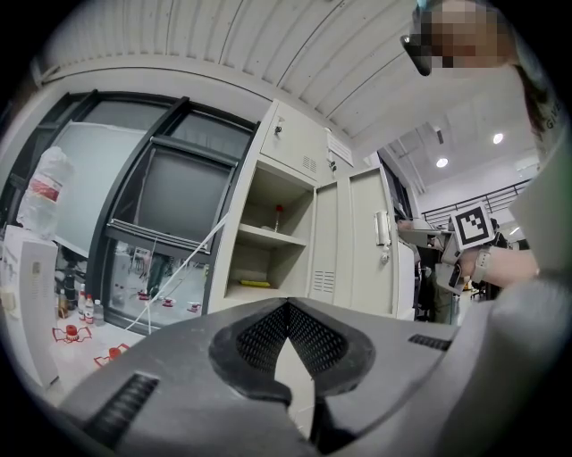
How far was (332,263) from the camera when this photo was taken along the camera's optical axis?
38.5cm

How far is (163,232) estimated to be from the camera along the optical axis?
2.792 ft

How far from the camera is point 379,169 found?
346mm

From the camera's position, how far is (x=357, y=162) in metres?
0.798

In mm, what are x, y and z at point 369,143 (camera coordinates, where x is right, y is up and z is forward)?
(1090, 1119, 1440)

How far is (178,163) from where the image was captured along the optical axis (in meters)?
0.959

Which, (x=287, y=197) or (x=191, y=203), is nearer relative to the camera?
(x=287, y=197)

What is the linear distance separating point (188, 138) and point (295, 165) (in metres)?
1.426

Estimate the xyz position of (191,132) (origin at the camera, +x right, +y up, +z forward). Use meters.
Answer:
(-1.039, 1.051, 1.116)

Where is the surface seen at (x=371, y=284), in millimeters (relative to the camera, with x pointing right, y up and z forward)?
(210, -140, 288)

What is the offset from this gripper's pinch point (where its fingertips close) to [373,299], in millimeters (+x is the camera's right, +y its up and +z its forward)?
(201, -119, 161)

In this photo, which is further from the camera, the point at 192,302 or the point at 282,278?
the point at 192,302

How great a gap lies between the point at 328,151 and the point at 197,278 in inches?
51.56

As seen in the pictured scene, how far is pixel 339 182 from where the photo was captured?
0.442 m

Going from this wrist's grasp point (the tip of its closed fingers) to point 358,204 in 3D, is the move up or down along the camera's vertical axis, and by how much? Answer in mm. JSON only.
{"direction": "up", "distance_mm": 125}

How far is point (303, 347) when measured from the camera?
0.076 m

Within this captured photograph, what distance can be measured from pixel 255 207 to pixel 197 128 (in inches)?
52.43

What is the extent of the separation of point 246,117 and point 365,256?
1.825 m

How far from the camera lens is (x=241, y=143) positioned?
1.369m

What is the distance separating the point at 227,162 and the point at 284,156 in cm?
85.2

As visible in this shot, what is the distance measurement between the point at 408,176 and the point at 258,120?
5917mm

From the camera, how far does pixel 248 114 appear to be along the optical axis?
1261 millimetres

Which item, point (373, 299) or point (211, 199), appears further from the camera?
point (211, 199)

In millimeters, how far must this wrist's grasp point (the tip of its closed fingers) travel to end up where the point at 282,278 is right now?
512

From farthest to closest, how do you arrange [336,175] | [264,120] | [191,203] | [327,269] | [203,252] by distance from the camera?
[191,203], [203,252], [336,175], [264,120], [327,269]

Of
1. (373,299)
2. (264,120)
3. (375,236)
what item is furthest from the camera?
(264,120)

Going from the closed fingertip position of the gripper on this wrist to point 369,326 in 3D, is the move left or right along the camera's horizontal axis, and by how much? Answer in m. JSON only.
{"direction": "right", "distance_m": 0.035}
